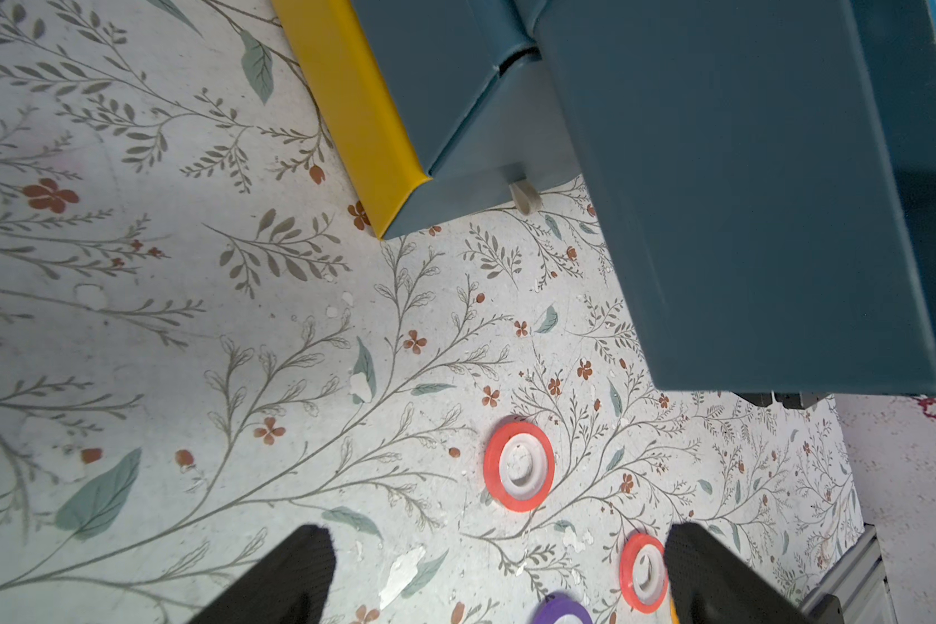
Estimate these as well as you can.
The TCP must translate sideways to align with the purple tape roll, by 3.4cm to the right.
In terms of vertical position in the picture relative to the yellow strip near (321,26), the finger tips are further down.
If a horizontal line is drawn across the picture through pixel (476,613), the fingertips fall above it.
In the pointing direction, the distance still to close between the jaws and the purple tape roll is 8.4cm.
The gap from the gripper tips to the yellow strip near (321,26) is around 22.5cm.
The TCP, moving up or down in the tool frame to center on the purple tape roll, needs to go 18.2cm down.
